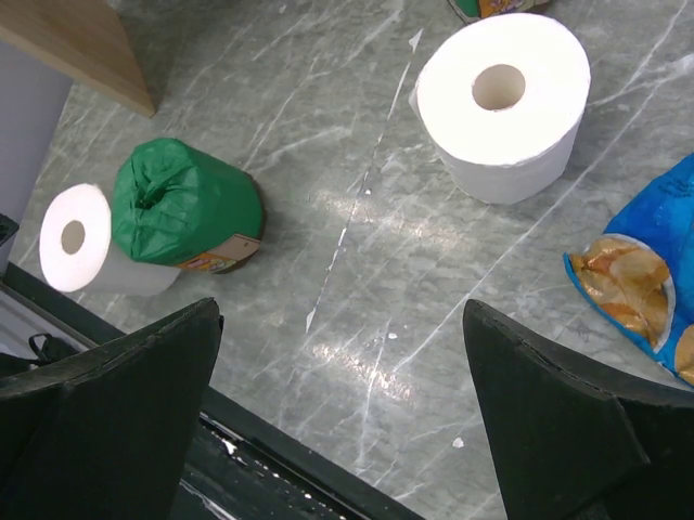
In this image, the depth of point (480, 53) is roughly 29.7 cm.
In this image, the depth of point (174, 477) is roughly 11.3 cm.
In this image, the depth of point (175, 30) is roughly 56.1 cm.
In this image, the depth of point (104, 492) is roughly 8.3 cm.
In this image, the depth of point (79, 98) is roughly 61.6 cm.
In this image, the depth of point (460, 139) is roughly 29.4 cm.
